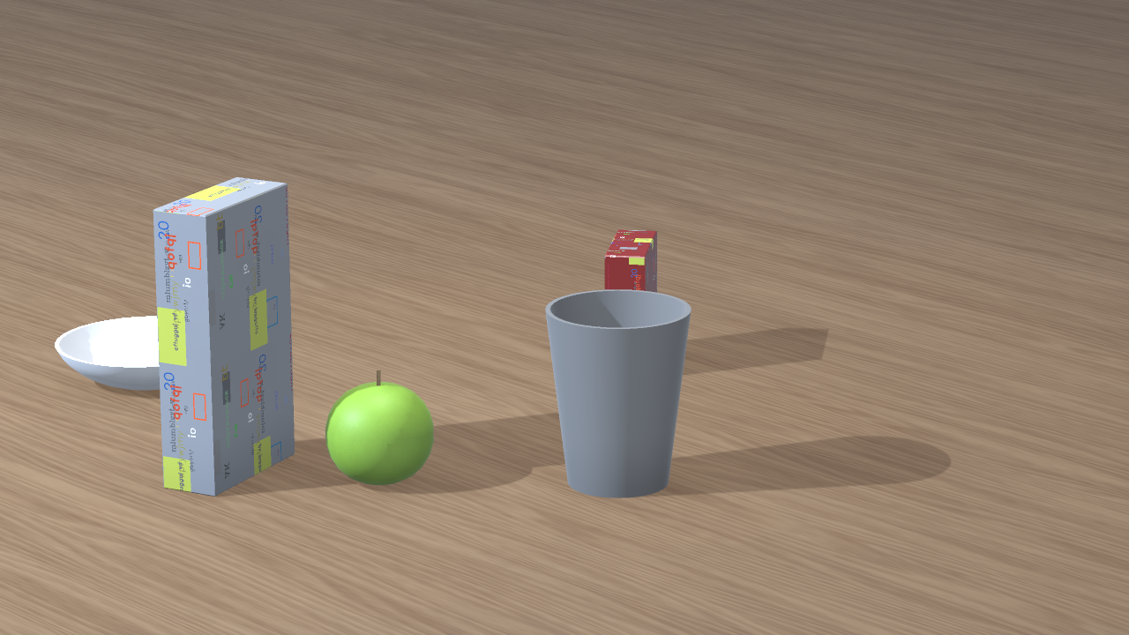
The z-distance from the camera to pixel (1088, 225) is 2.78 m.
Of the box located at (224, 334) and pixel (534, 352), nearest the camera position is the box located at (224, 334).
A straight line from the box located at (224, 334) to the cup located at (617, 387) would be 0.25 m long.
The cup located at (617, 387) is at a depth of 2.09 m.
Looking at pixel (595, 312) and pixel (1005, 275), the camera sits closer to pixel (595, 312).
